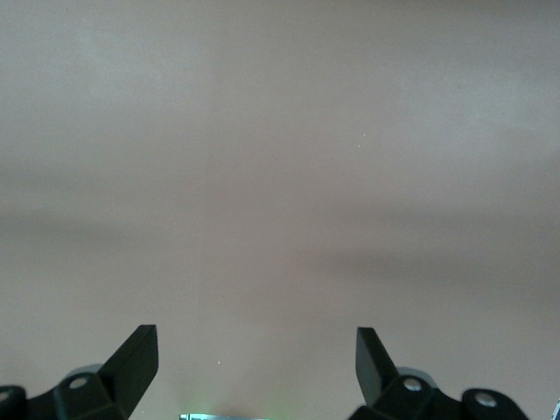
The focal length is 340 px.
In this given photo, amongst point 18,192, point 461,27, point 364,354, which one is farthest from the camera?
point 18,192

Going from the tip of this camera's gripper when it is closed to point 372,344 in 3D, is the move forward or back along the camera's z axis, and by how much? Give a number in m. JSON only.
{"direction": "back", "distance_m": 0.034}

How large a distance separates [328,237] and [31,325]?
1.862 feet

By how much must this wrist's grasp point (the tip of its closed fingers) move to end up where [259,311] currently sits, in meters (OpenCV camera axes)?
(-0.031, 0.123, 0.457)

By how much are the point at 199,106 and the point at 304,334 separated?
0.445 m

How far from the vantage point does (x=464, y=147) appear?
554mm

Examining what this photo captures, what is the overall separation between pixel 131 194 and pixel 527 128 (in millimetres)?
659

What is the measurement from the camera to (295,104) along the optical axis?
0.532 m

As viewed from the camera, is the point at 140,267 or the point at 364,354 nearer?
the point at 364,354

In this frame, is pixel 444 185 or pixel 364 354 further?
pixel 444 185

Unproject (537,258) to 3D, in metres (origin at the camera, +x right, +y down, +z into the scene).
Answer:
(0.460, 0.085, 0.604)

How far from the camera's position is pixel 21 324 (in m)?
0.616

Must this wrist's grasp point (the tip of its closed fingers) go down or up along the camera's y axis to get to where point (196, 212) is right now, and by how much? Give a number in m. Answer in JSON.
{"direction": "up", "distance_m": 0.058}

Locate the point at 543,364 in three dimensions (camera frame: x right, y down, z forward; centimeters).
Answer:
(51.3, 30.0, 65.9)

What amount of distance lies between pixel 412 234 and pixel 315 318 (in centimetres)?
23.1

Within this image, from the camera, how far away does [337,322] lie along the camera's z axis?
0.630 m

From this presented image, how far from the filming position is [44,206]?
56.3 centimetres

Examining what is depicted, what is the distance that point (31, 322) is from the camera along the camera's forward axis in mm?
616

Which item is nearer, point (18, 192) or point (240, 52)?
point (240, 52)

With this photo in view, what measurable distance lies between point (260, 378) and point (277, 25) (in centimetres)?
62.4

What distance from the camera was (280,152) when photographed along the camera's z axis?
0.550 meters

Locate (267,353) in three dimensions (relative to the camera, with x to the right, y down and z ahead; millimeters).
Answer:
(-28, 272, 644)

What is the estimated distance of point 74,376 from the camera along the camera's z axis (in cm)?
11.2

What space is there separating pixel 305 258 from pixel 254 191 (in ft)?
0.491

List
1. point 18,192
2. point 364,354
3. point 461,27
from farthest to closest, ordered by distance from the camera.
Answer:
point 18,192 > point 461,27 > point 364,354

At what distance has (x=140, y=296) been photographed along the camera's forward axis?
608 mm

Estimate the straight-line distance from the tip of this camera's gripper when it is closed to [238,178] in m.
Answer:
0.416
